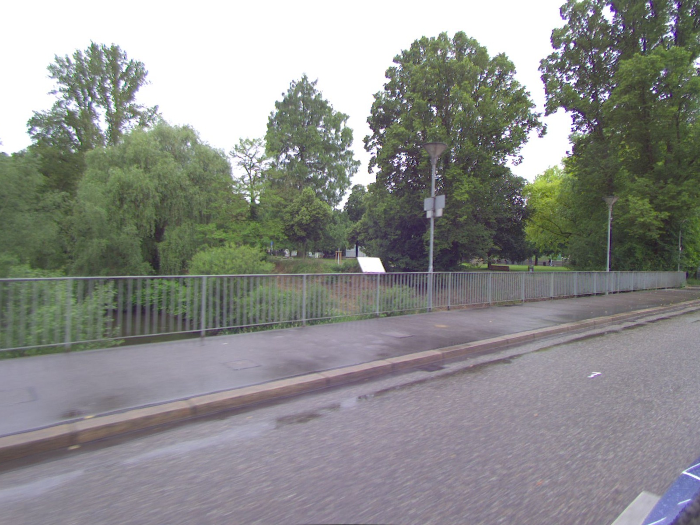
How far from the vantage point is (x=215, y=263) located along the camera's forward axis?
107 ft

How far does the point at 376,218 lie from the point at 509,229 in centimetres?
1842

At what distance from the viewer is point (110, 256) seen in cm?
4504

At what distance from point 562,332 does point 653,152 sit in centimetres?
2450

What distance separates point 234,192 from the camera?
53351 mm

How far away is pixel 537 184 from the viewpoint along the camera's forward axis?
4829 centimetres

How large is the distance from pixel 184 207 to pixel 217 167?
6.35 metres

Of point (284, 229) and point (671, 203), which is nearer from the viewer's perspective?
point (671, 203)

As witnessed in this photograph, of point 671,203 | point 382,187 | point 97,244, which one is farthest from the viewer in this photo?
point 97,244

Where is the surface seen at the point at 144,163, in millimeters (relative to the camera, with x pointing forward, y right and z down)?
(49775, -23750, -10965)

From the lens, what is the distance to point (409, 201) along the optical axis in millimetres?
35895

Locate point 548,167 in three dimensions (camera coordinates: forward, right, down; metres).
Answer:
(54.27, 24.74, -11.44)

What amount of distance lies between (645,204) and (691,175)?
194 inches

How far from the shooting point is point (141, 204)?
47.3m

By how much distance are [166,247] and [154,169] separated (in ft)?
29.7

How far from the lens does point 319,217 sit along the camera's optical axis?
5116 cm

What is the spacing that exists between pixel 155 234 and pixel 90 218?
13077mm

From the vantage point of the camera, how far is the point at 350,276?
9382mm

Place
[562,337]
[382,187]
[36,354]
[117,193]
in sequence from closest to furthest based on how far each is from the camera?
[562,337] < [36,354] < [382,187] < [117,193]

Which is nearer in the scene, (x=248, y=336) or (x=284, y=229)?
(x=248, y=336)

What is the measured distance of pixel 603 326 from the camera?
10339mm

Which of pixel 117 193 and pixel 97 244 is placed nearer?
pixel 97 244

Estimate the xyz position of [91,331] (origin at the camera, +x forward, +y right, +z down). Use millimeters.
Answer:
(14618, -8725, 2243)
